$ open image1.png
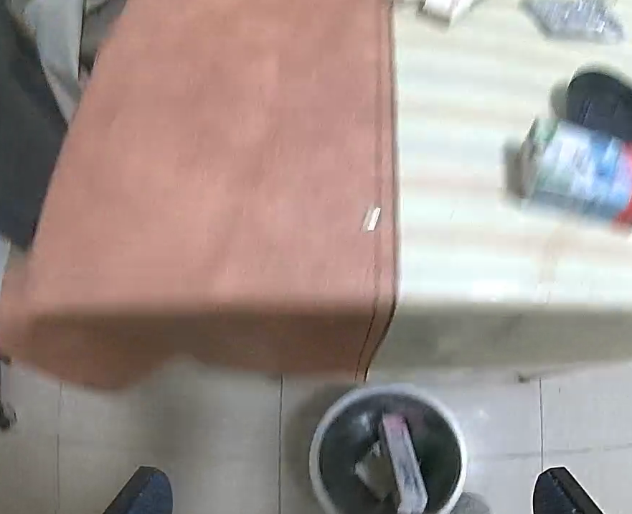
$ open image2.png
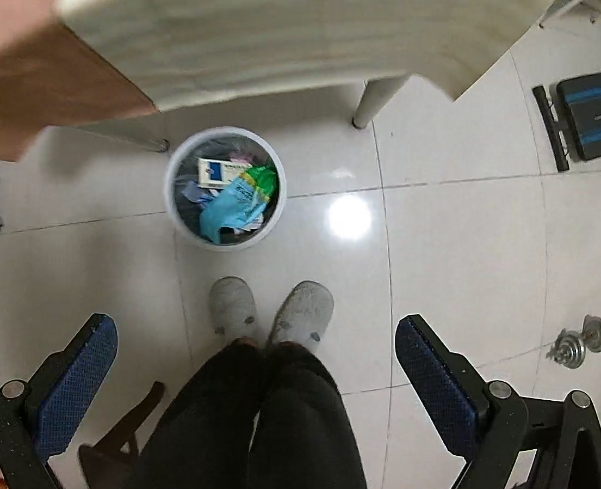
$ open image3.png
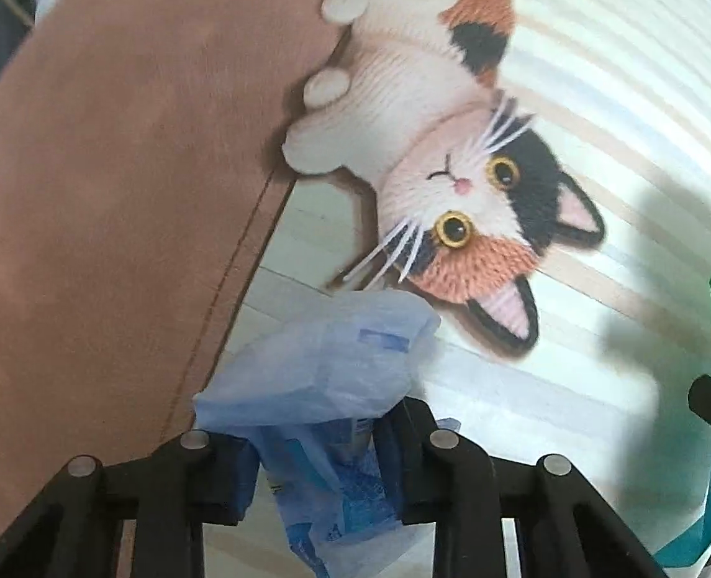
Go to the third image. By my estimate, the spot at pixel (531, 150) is 15.5 centimeters from the camera.
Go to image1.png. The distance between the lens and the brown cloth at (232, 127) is 29.1 centimeters.
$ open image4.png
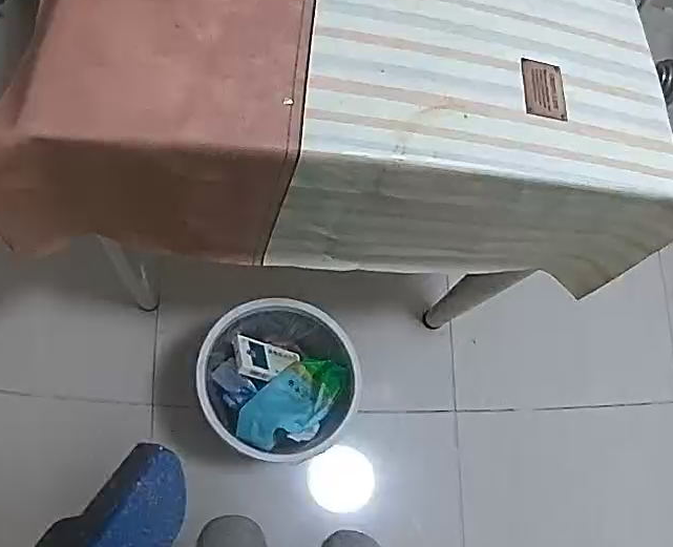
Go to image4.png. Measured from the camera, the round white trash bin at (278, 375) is 97.4 centimeters away.
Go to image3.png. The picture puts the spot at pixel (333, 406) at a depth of 8.7 centimeters.
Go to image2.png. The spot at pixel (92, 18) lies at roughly 18.8 centimeters from the camera.
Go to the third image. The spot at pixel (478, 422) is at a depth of 14.6 centimeters.
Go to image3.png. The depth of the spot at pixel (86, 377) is 14.7 centimeters.
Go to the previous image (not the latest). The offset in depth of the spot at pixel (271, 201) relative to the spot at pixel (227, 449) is 7.5 centimeters.
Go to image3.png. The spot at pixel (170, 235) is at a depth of 15.2 centimeters.
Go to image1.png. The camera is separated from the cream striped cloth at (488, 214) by 25.0 centimeters.
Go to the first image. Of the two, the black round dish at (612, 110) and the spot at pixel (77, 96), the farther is the spot at pixel (77, 96).
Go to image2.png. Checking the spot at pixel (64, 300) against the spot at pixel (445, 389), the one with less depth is the spot at pixel (445, 389).
